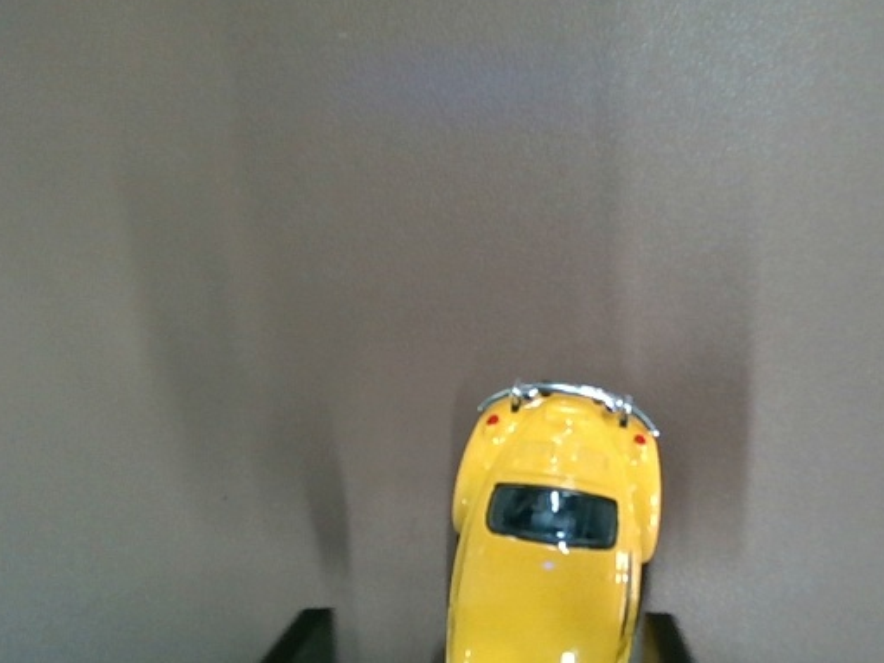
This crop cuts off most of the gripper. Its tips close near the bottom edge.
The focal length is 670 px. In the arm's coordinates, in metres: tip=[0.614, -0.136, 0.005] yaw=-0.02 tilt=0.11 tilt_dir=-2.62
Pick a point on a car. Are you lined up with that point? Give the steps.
Car: pixel (542, 655)
Spot straight below the gripper: (492, 639)
Gap right in the picture ≈ 0.015 m
Gap up in the picture ≈ 0.012 m, after correcting for the viewing angle (in raw pixels, the point is below the landing spot)
Picture right, in the arm's axes = (cos(yaw), sin(yaw)) = (cos(-0.02), sin(-0.02)) = (1.000, -0.020)
Picture up, in the arm's axes = (-sin(yaw), cos(yaw)) = (0.020, 1.000)
Move = gap right * picture right + gap up * picture up = 0.015 * (1.000, -0.020) + 0.012 * (0.020, 1.000) = (0.015, 0.012) m
New position = tip + move = (0.614, -0.136) + (0.015, 0.012) = (0.629, -0.124) m
Distance to move = sqrt(0.015^2 + 0.012^2) = 0.019 m
Lined up (within 0.02 m)? 0.019 < 0.02, so yes
